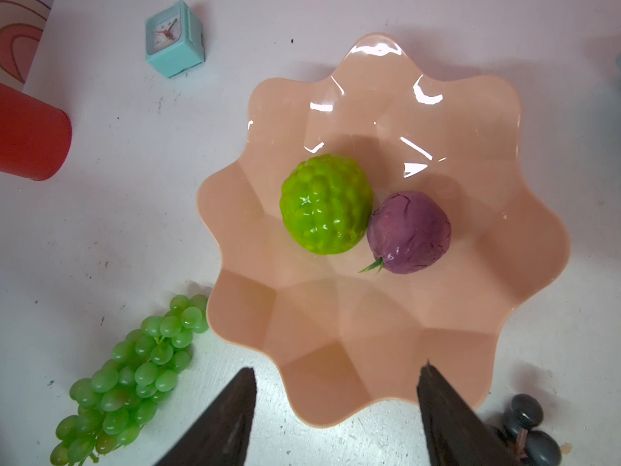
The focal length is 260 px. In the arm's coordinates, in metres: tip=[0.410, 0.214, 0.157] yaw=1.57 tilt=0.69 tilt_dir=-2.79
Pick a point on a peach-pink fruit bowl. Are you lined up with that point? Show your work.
Peach-pink fruit bowl: at (343, 323)
Going straight down, the gripper lands at: (376, 326)
Gap right in the image ~ -0.029 m
Gap up in the image ~ 0.001 m
Image right, in the arm's axes = (cos(yaw), sin(yaw)) = (cos(1.57), sin(1.57)) = (0.001, 1.000)
Image up, in the arm's axes = (-sin(yaw), cos(yaw)) = (-1.000, 0.001)
Move = gap right * image right + gap up * image up = -0.029 * (0.001, 1.000) + 0.001 * (-1.000, 0.001) = (-0.001, -0.029) m
Target = tip + move = (0.410, 0.214) + (-0.001, -0.029) = (0.409, 0.185) m
Length of the move = sqrt((-0.001)**2 + (-0.029)**2) = 0.029 m
Lined up (within 0.02 m)? 0.029 >= 0.02, so no
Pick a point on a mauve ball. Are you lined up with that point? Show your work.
Mauve ball: at (409, 232)
Going straight down, the gripper lands at: (376, 326)
Gap right in the image ~ 0.028 m
Gap up in the image ~ 0.063 m
Image right, in the arm's axes = (cos(yaw), sin(yaw)) = (cos(1.57), sin(1.57)) = (0.001, 1.000)
Image up, in the arm's axes = (-sin(yaw), cos(yaw)) = (-1.000, 0.001)
Move = gap right * image right + gap up * image up = 0.028 * (0.001, 1.000) + 0.063 * (-1.000, 0.001) = (-0.063, 0.028) m
Target = tip + move = (0.410, 0.214) + (-0.063, 0.028) = (0.347, 0.242) m
Length of the move = sqrt((-0.063)**2 + 0.028**2) = 0.069 m
Lined up (within 0.02 m)? 0.069 >= 0.02, so no
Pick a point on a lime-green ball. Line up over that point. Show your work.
Lime-green ball: at (325, 204)
Going straight down, the gripper lands at: (376, 326)
Gap right in the image ~ -0.027 m
Gap up in the image ~ 0.082 m
Image right, in the arm's axes = (cos(yaw), sin(yaw)) = (cos(1.57), sin(1.57)) = (0.001, 1.000)
Image up, in the arm's axes = (-sin(yaw), cos(yaw)) = (-1.000, 0.001)
Move = gap right * image right + gap up * image up = -0.027 * (0.001, 1.000) + 0.082 * (-1.000, 0.001) = (-0.082, -0.027) m
Target = tip + move = (0.410, 0.214) + (-0.082, -0.027) = (0.328, 0.187) m
Length of the move = sqrt((-0.082)**2 + (-0.027)**2) = 0.086 m
Lined up to begin with (within 0.02 m)? 0.086 >= 0.02, so no
